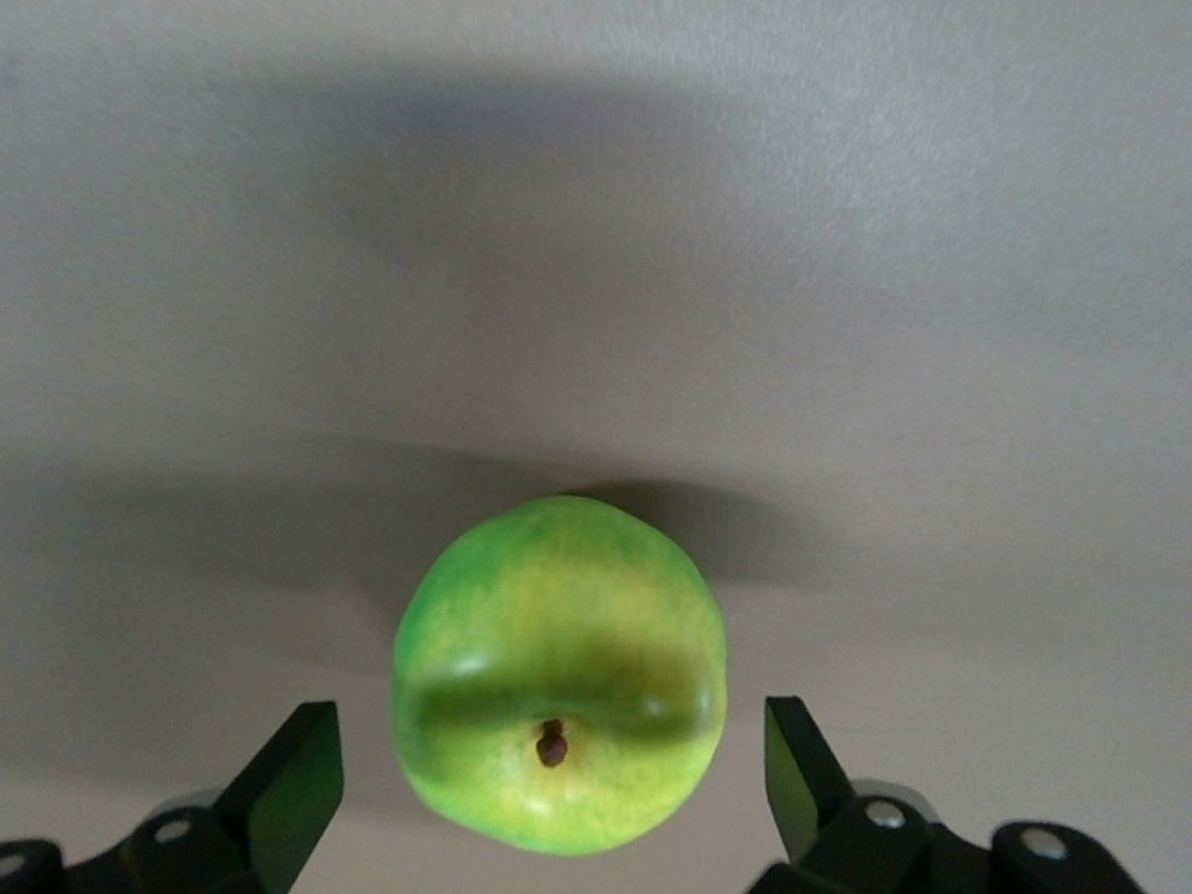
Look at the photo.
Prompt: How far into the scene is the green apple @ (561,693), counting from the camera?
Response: 14.6 cm

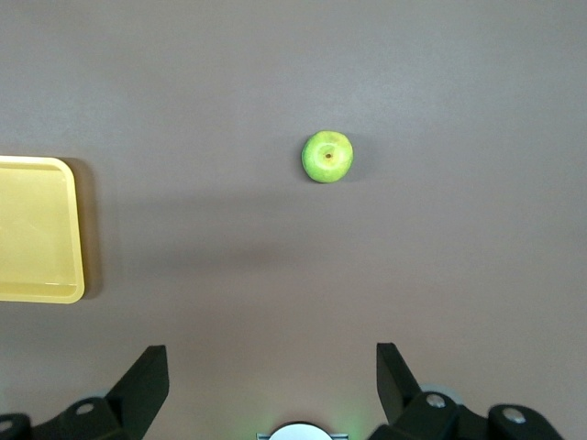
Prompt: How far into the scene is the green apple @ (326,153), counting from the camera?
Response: 52.8 cm

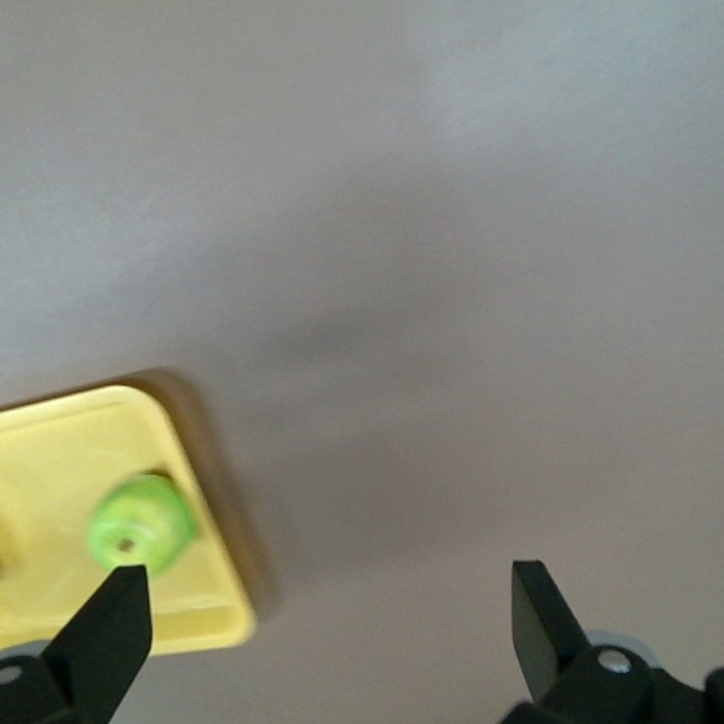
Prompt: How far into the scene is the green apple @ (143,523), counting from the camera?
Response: 49.4 cm

